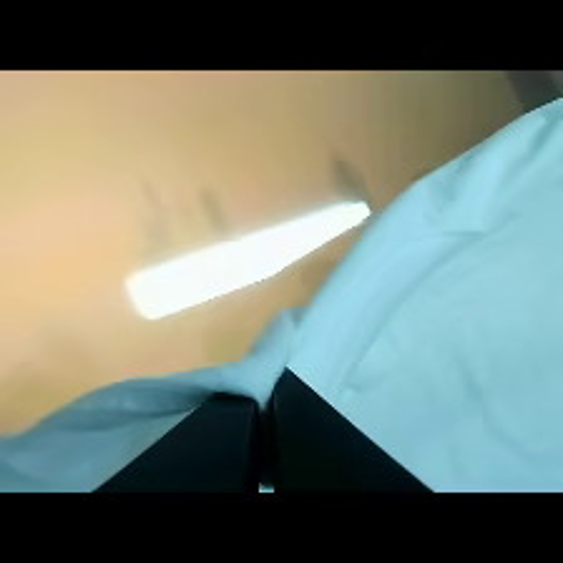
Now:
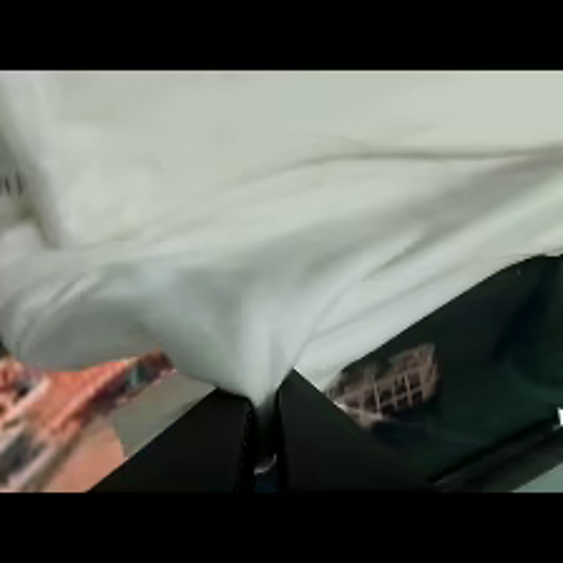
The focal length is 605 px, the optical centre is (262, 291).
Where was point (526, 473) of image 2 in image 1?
out of view
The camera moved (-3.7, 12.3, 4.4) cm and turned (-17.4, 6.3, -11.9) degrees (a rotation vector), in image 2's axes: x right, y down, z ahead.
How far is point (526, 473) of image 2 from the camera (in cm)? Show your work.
In image 1: out of view, so can't triangulate
Estimated depth ≈ 48.7 cm
